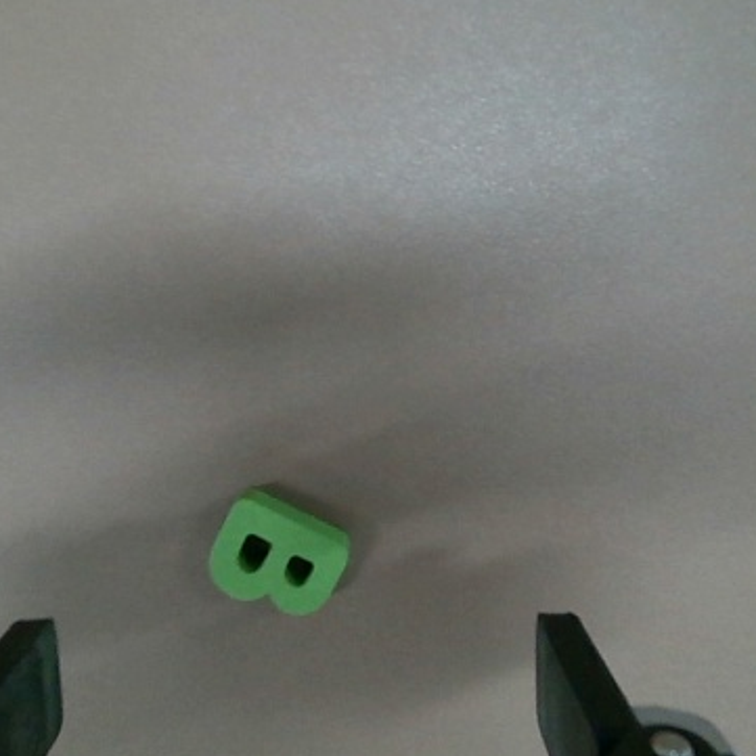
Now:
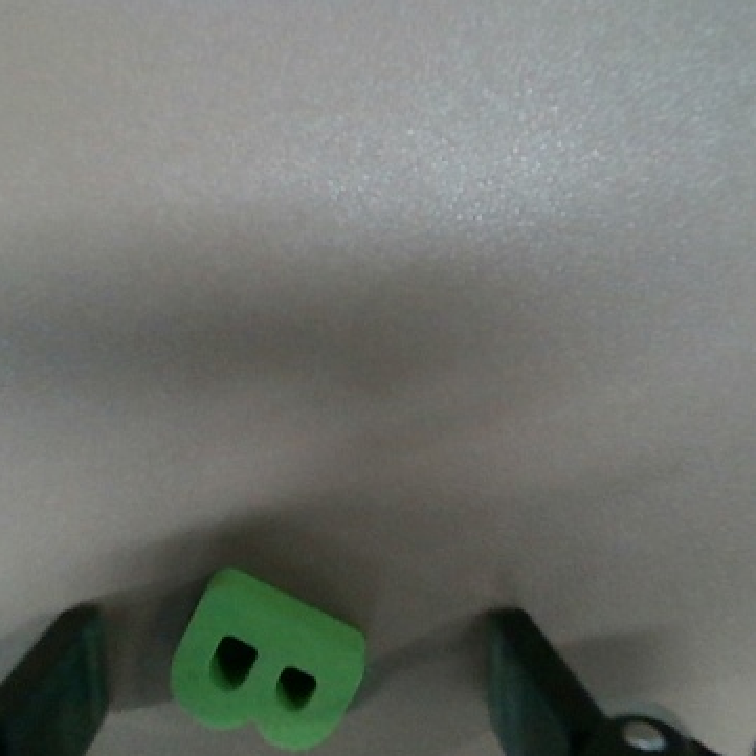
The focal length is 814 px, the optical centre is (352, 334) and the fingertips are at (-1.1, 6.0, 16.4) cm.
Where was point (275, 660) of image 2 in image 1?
[284, 551]
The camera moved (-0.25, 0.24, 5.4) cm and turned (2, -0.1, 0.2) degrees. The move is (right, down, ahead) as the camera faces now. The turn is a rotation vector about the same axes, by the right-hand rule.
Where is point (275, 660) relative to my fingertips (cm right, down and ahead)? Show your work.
In image 1: (284, 551)
Lens distortion: small
Corrected for the turn = (284, 551) rotated by (-2, 0.1, -0.2) degrees = (286, 582)
Shift in y = 582 − 660 = -78 px
Pixels from centre = 582 − 334 = 248 px
Depth = (focal length × move down − pixels from centre × move ahead) / shift = (814 × 0.24 − 248 × 5.4) / (-78) = (195.36 − 1339.2) / (-78) = -1143.84 / (-78) = 14.7 cm
Right of the camera = (x − centre x) × depth / focal length = (275 − 352) × 14.7 / 814 = -1.4 cm
Down from the camera = (y − centre y) × depth / focal length = (660 − 334) × 14.7 / 814 = 5.9 cm
From the fingertips = (right, down, depth) − fingertips = (-1.4, 5.9, 14.7) − (-1.1, 6.0, 16.4) = (-0.3, -0.1, -1.7) cm
Would the fingertips close on that exact spot? yes
